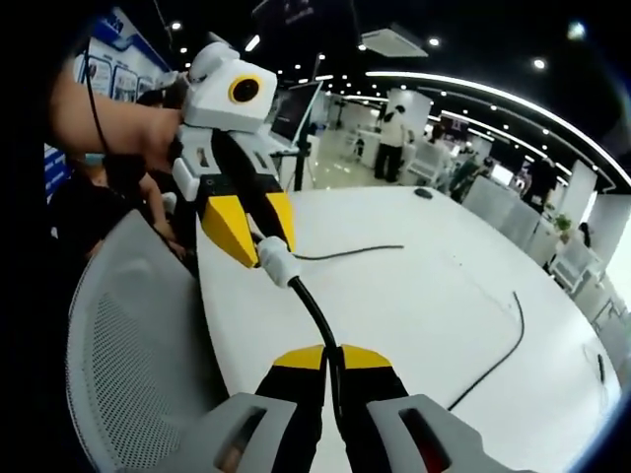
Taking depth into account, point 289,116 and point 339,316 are 66.0 cm apart.
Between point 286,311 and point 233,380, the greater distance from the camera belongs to point 286,311.
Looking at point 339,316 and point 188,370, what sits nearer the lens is point 188,370.
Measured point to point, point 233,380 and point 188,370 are 6.6 cm apart.
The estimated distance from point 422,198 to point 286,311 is 83.7 cm.
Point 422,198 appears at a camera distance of 88.3 cm.
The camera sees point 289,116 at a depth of 62.5 cm.
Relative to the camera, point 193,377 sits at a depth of 19.0 cm.
